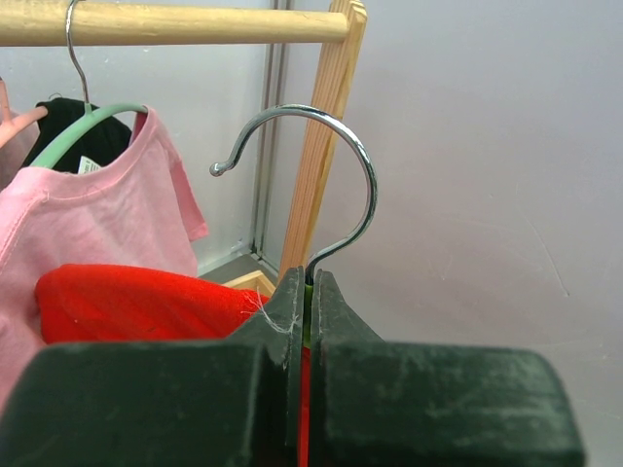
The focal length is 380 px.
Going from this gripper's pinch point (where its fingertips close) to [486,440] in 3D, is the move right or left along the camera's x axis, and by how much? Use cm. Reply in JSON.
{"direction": "right", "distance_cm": 1.6}

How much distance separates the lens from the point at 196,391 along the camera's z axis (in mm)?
32

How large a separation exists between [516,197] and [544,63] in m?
0.168

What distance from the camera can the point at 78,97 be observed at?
1.660 ft

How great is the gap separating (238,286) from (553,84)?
62.0cm

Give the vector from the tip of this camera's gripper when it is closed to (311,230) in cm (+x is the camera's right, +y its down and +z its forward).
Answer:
(0.1, -2.4, 42.2)

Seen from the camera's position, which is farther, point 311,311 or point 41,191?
point 41,191

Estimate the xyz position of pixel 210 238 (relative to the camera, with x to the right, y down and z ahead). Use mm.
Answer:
(-225, 9, 855)

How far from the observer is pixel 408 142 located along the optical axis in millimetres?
596

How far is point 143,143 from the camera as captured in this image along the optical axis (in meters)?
0.385

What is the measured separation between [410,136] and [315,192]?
187 mm

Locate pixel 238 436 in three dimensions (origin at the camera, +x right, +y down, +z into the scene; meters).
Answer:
(-0.006, 0.017, 0.032)

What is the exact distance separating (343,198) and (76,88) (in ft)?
1.504

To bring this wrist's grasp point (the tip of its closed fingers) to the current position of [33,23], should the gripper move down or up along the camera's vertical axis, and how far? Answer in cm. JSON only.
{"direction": "up", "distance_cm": 15.0}

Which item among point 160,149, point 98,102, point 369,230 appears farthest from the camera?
point 369,230

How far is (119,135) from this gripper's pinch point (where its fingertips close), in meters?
0.307

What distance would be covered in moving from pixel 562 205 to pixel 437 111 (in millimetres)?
207

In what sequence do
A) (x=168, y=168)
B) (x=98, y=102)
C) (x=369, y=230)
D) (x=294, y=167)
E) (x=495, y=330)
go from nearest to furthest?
(x=168, y=168), (x=98, y=102), (x=495, y=330), (x=369, y=230), (x=294, y=167)

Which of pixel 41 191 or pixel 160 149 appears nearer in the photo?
pixel 41 191

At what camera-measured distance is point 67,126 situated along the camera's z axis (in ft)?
1.055

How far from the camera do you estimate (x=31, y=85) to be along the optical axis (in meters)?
0.462

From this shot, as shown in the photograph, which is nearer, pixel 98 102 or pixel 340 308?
pixel 340 308

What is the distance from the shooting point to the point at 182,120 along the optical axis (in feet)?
2.103

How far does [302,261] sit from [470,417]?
1.912 feet

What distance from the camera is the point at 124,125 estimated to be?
373 mm

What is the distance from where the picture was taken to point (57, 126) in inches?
12.43

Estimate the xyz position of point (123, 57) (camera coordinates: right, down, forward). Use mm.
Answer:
(-260, -244, 521)
